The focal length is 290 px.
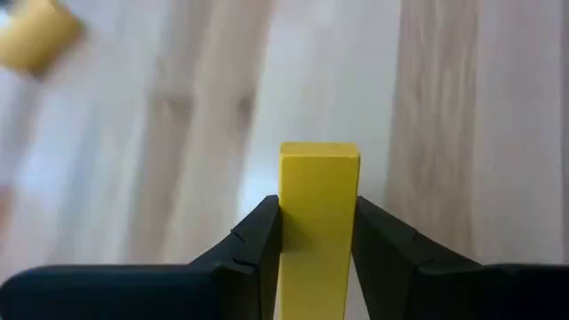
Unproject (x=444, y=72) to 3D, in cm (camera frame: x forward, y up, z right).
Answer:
(17.4, 5.5, 9.6)

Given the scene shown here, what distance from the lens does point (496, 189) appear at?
157 millimetres

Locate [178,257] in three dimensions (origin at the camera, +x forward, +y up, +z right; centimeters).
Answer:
(18.1, -6.0, -6.9)

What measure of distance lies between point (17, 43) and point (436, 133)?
29.8 centimetres

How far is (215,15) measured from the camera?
212 millimetres

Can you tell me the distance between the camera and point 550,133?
158mm

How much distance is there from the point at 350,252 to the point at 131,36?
0.749ft

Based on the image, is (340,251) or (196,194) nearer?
(340,251)

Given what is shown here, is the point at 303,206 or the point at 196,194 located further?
the point at 196,194

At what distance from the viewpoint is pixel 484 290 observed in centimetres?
4.0

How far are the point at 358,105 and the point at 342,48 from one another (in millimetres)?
41

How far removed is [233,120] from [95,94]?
115 millimetres

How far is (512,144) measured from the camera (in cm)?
16.0

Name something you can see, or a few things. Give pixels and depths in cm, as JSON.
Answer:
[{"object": "yellow block", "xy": [317, 221], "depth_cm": 9.6}]

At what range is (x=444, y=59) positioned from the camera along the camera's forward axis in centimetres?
17.6

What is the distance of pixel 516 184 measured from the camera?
15.6cm

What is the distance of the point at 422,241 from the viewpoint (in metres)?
0.07

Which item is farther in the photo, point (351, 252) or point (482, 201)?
point (482, 201)
